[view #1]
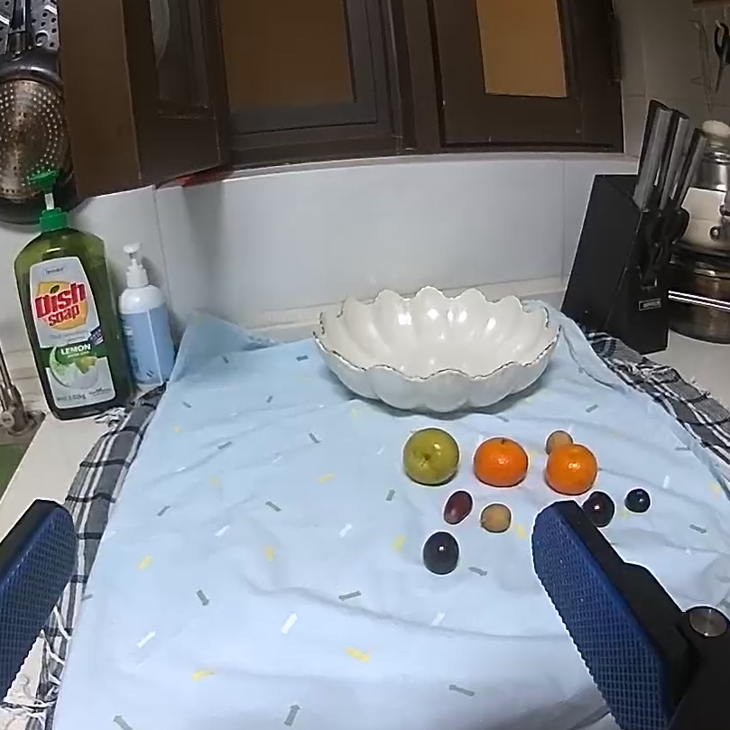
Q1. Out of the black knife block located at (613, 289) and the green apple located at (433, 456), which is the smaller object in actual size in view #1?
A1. the green apple

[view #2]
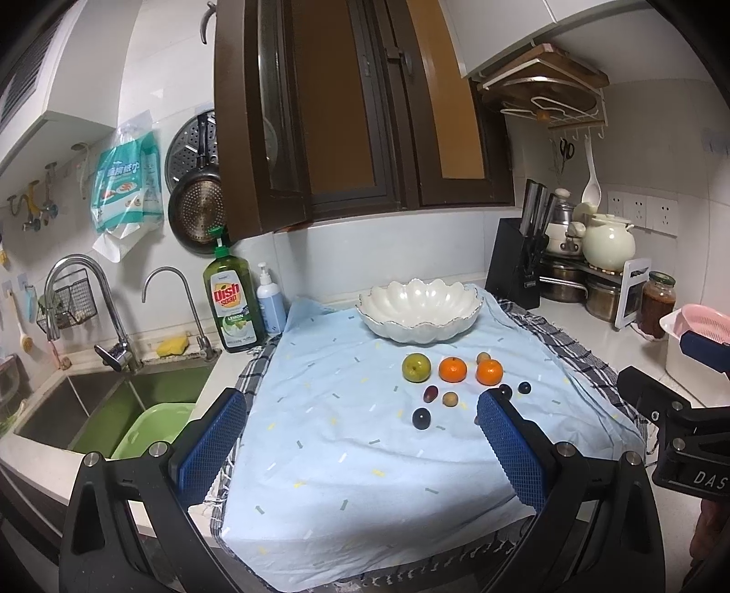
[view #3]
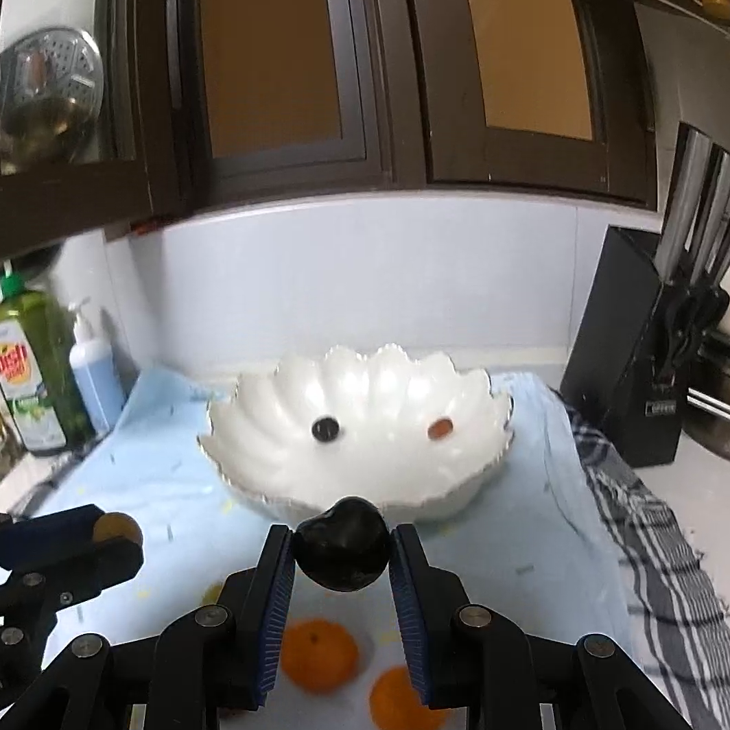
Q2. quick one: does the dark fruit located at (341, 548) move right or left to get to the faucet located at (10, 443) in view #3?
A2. left

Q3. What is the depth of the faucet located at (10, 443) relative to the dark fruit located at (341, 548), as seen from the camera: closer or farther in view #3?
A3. farther

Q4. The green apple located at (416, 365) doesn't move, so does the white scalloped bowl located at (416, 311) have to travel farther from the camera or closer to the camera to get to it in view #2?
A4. closer

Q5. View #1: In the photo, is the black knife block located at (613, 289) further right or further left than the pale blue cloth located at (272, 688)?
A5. right

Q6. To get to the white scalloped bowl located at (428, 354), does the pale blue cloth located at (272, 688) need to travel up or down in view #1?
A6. up

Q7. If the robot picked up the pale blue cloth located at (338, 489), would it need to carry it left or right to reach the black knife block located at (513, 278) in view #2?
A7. right

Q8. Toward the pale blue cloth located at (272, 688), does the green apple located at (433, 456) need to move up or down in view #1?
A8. down

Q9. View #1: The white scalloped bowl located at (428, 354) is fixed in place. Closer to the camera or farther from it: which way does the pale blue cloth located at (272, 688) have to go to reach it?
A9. farther

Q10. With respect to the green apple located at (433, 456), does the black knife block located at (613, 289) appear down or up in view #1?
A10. up

